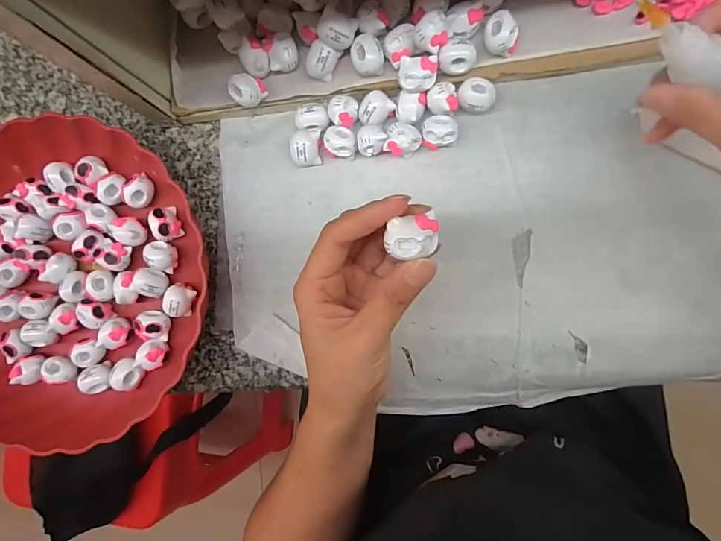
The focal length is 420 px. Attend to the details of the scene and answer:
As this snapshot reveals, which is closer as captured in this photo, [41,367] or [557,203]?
[557,203]

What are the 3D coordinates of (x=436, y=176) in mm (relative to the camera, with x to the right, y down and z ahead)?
(55, -69, 307)

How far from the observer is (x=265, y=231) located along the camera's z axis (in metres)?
0.323

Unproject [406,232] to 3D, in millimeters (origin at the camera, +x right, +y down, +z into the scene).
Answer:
(21, -17, 191)

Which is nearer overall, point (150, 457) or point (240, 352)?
point (240, 352)

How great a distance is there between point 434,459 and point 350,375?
0.167 metres

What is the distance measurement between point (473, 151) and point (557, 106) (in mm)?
64

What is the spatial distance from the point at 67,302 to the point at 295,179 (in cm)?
21.0

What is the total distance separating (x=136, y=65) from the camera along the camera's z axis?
278 millimetres

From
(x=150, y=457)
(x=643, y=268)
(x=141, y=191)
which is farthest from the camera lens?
(x=150, y=457)

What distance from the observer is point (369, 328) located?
0.203 metres

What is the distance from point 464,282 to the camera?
30.2 cm

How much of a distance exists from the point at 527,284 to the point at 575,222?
0.053 m

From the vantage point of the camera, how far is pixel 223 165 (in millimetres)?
322

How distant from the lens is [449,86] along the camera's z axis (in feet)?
0.954

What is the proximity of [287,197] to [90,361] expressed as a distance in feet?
0.674

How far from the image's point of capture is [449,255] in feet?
0.997

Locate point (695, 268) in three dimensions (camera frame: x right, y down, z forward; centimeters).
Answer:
(21.8, -0.1, 27.8)

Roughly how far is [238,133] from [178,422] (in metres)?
0.496

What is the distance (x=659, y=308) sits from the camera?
28.4cm

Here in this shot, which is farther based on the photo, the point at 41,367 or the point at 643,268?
the point at 41,367

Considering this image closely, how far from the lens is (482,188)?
30.1 cm

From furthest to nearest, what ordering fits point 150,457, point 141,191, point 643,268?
point 150,457 → point 141,191 → point 643,268
